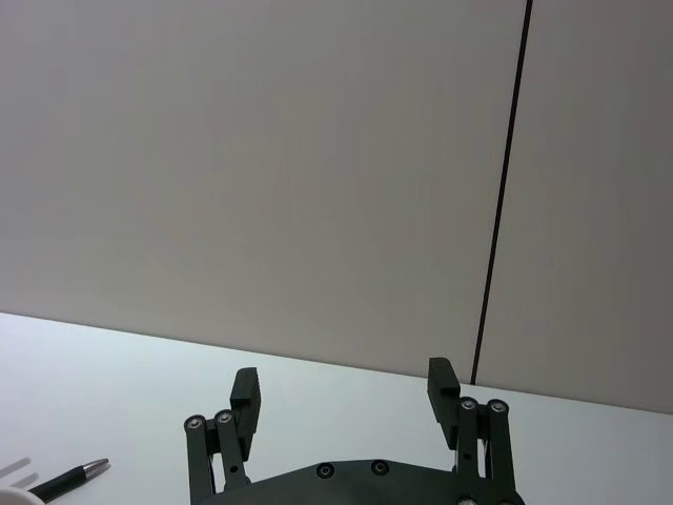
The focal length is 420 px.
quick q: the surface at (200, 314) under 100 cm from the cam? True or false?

true

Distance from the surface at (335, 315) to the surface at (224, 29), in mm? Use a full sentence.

The distance of the surface at (224, 29) from the surface at (335, 315) is about 281 mm.

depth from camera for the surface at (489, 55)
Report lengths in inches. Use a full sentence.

The distance between the lens and the surface at (489, 55) is 12.2 in.

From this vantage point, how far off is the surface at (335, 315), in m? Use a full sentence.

Relative to the camera, the surface at (335, 315) sits at a depth of 0.422 m.

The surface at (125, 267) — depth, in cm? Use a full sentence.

The surface at (125, 267) appears at a camera distance of 47.0 cm.

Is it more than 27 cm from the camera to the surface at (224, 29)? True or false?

true

